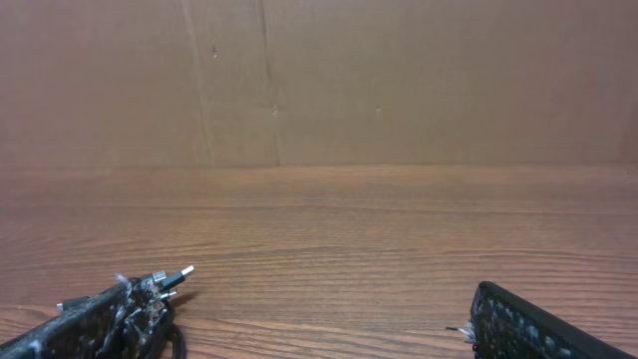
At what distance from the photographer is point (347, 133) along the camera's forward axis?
24.11 inches

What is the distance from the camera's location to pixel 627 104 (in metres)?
0.524

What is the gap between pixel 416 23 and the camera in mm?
517

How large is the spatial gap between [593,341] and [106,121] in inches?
31.48

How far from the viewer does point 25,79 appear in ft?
2.155

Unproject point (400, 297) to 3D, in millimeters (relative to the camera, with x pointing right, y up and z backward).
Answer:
(86, -121, -328)

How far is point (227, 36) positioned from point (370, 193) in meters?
0.370

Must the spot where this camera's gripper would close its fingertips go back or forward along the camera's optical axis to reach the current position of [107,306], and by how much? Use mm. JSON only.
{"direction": "back", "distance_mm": 21}

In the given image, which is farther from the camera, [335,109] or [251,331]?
[335,109]

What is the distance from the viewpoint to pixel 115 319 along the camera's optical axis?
0.075 metres

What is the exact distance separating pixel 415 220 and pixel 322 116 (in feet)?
0.874

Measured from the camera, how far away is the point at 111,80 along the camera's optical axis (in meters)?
0.632

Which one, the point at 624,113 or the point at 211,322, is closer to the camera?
the point at 211,322

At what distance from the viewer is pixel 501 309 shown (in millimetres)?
80

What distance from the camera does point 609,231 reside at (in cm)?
39.7

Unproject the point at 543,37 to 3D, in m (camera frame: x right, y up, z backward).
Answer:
(0.356, 0.220, -0.500)

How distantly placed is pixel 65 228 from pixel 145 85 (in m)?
0.297

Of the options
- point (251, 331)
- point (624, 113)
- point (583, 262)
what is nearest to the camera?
point (251, 331)

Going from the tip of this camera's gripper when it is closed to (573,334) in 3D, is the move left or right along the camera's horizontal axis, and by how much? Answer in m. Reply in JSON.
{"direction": "right", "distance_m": 0.051}

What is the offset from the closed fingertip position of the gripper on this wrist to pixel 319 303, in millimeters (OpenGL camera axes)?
(4, -93, -234)

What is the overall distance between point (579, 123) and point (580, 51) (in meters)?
0.119

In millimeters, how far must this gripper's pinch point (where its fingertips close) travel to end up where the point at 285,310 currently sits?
251

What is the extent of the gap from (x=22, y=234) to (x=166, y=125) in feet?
0.968

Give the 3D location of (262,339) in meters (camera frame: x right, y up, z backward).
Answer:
(-0.049, -0.148, -0.294)

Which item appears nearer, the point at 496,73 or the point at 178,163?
the point at 496,73

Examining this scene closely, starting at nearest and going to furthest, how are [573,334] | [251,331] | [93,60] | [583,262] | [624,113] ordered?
[573,334]
[251,331]
[583,262]
[624,113]
[93,60]

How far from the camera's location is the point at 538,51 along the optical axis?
1.672 feet
